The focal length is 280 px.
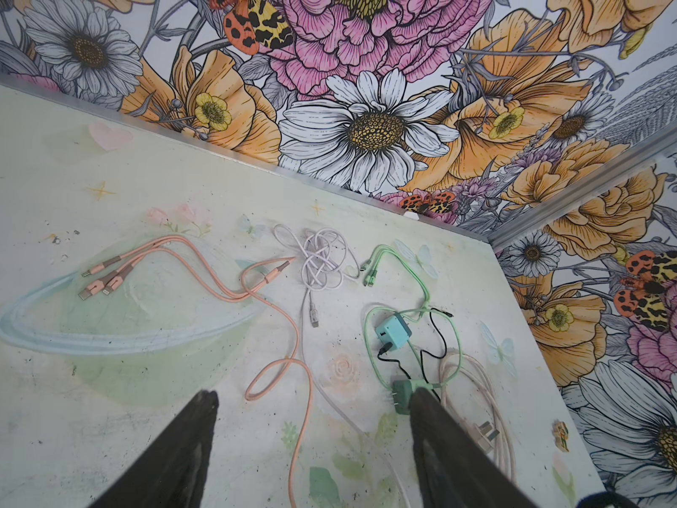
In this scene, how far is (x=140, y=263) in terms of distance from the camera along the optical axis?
323 millimetres

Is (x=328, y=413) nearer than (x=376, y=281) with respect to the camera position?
Yes

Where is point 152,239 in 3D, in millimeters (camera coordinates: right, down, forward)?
(-237, -17, 343)

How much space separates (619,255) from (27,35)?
1127 millimetres

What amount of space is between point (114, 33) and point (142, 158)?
0.150 metres

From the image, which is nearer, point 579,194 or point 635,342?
point 635,342

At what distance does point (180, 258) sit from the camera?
349mm

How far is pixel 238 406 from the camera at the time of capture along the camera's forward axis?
31.4 centimetres

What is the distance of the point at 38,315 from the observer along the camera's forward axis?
251 millimetres

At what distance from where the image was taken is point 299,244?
0.463 meters

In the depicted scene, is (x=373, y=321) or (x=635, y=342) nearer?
(x=373, y=321)

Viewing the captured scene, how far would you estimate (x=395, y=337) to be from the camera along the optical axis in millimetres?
457

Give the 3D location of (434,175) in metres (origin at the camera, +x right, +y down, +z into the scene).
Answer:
(0.212, -0.166, 0.660)

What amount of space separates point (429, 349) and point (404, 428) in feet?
0.466

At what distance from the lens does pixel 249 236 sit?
425 millimetres

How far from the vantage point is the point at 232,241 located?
1.332ft

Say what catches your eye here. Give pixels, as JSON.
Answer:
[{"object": "green plug", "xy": [401, 396]}]

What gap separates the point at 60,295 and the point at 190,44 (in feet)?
1.104
